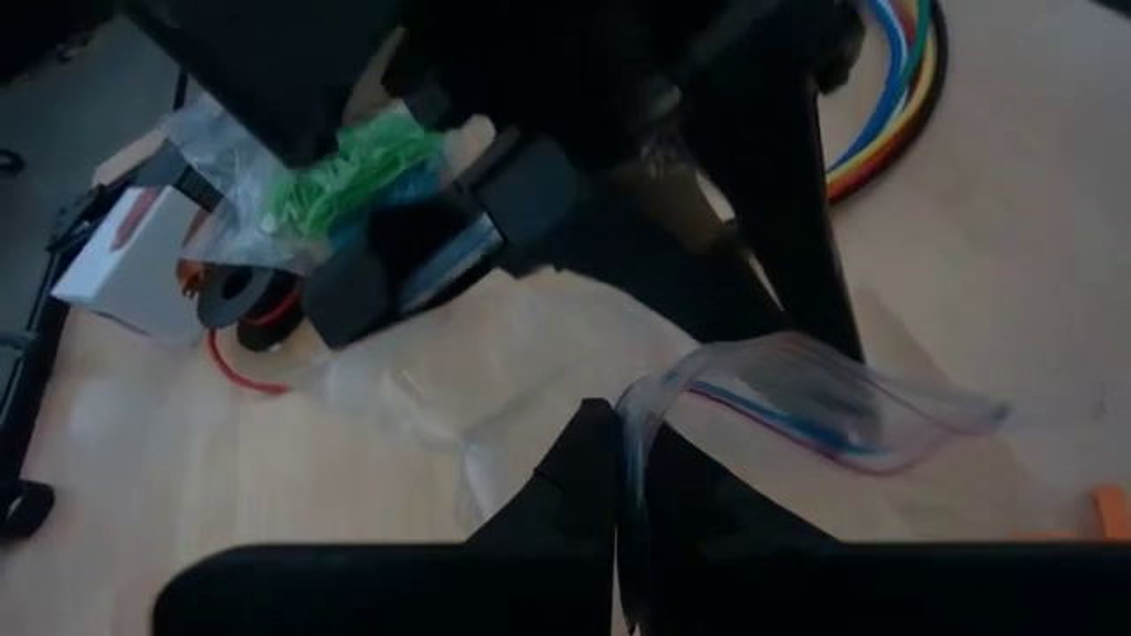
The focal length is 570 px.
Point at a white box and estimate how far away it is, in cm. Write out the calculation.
Pixel: (119, 281)
Edge pixels: (123, 321), (176, 191)
Span in pixels = √((176 − 123)² + (321 − 191)²) = 140 px
True span ≈ 9.5 cm
Depth = focal length × true span ÷ span in pixels = 570 × 9.5 ÷ 140 = 38.7 cm
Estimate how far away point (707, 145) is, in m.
0.093
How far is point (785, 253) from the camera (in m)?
0.102
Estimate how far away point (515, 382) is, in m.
0.288
